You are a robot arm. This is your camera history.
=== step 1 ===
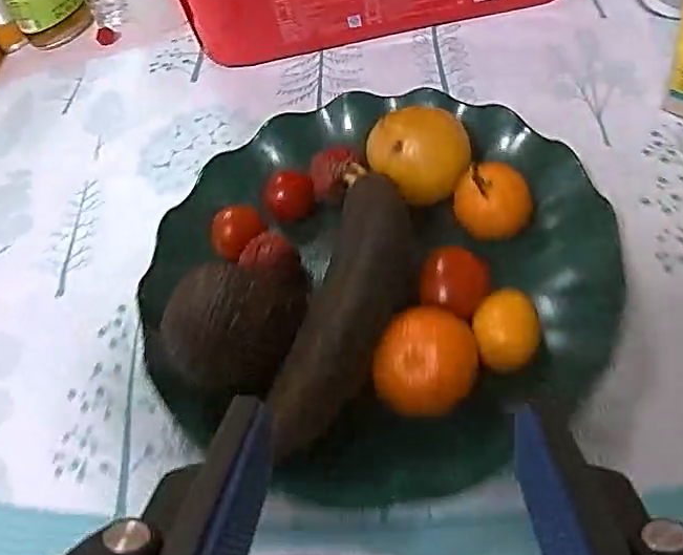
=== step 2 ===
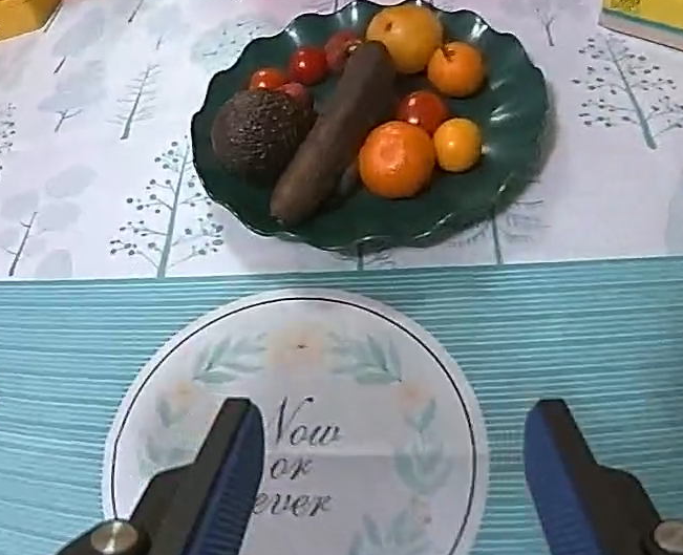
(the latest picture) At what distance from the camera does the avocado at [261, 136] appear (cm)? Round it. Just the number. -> 37
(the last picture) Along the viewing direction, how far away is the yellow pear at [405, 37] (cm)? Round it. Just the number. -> 42
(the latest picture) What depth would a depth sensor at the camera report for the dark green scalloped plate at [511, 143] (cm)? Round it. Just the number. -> 38
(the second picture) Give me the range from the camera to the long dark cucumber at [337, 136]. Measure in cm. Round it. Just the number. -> 37
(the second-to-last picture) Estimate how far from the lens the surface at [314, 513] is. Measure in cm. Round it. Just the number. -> 27
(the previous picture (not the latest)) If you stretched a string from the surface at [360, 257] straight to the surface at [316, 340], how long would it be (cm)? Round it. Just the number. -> 4
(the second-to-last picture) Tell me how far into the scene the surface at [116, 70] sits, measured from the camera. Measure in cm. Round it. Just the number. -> 49
